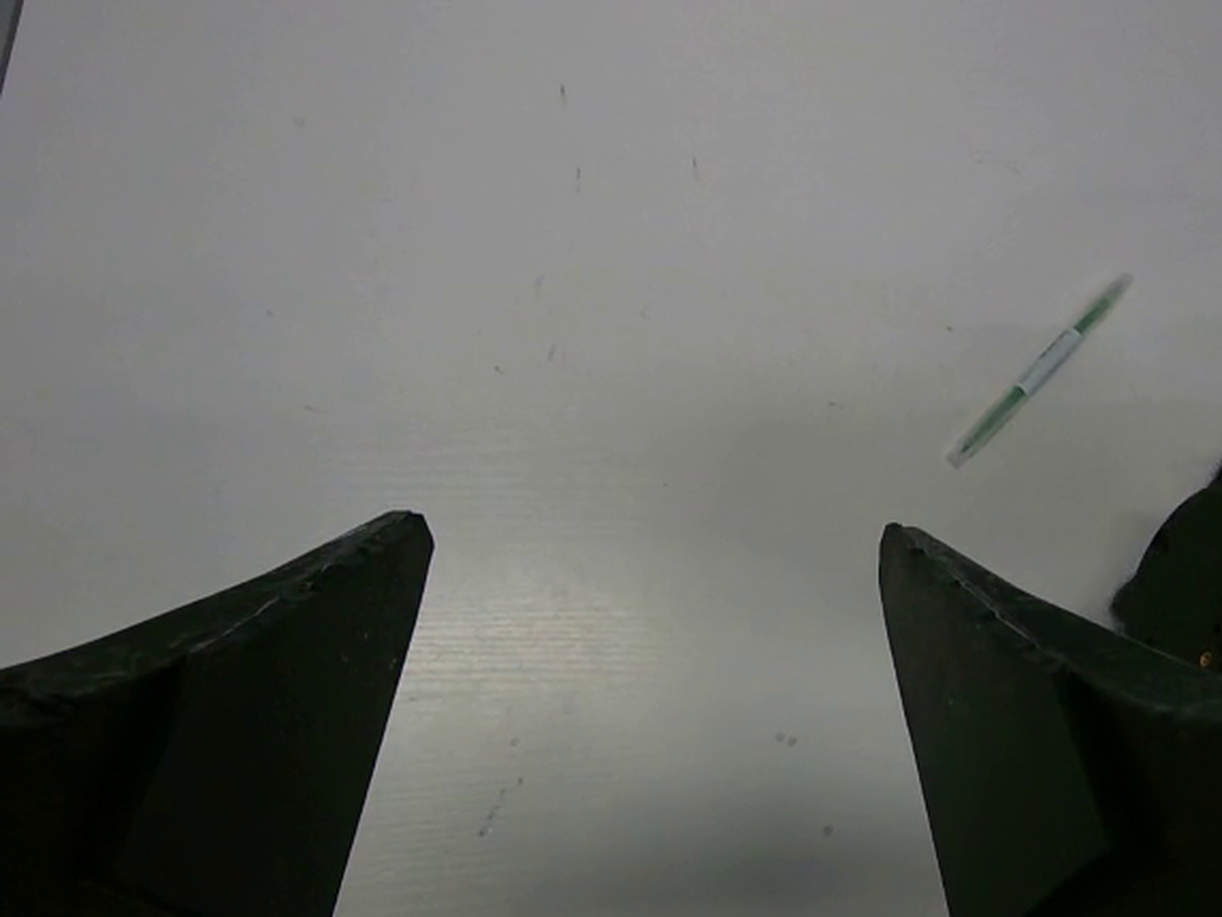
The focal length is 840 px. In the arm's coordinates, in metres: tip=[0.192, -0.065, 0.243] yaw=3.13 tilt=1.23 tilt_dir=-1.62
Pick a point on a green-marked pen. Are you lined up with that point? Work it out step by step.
Green-marked pen: at (1039, 369)
Spot straight below the gripper: (619, 664)
Offset right in the picture ≈ 0.210 m
Offset up in the picture ≈ 0.148 m
Picture right, in the arm's axes = (cos(yaw), sin(yaw)) = (cos(3.13), sin(3.13)) = (-1.000, 0.012)
Picture up, in the arm's axes = (-sin(yaw), cos(yaw)) = (-0.012, -1.000)
Move = offset right × picture right + offset up × picture up = 0.210 × (-1.000, 0.012) + 0.148 × (-0.012, -1.000) = (-0.212, -0.145) m
Goal = tip + move = (0.192, -0.065) + (-0.212, -0.145) = (-0.020, -0.210) m
Length of the move = √((-0.212)² + (-0.145)²) = 0.257 m
Lined up (within 0.02 m)? 0.257 ≥ 0.02, so no
